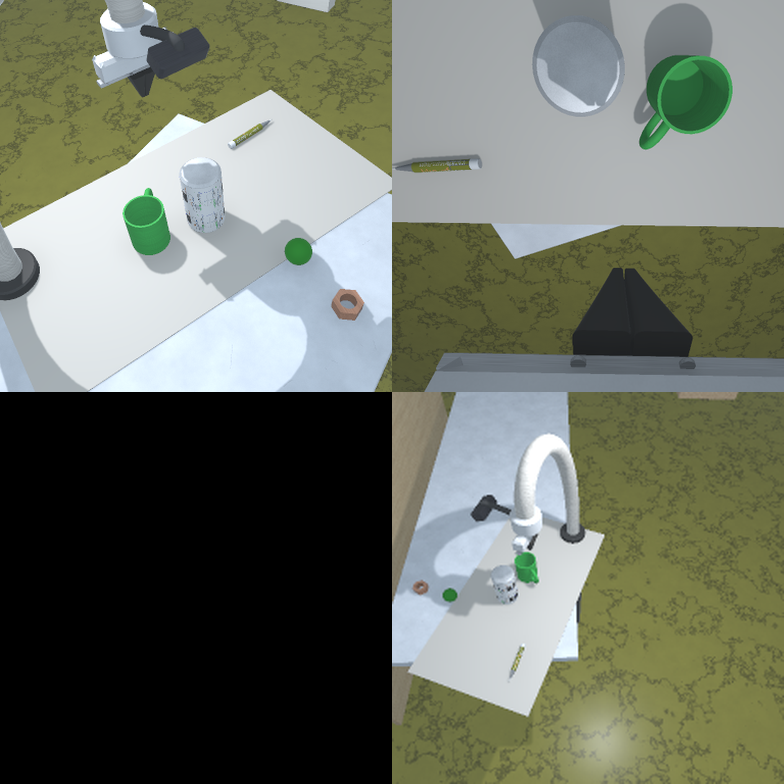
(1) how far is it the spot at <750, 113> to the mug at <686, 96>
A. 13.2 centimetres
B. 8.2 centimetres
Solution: B.
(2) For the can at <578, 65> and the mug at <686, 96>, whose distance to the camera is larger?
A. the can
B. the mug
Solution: B.
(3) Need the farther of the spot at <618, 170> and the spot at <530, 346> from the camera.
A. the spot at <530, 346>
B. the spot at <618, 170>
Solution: A.
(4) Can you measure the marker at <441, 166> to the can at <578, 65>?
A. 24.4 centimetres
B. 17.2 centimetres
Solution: A.
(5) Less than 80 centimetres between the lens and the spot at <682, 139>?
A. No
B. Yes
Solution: B.
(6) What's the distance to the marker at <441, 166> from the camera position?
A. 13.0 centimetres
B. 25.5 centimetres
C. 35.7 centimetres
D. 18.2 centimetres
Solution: C.
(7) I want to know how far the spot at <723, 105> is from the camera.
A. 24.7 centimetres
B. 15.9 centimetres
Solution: A.
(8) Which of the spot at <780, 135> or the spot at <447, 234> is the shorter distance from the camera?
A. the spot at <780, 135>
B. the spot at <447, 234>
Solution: A.
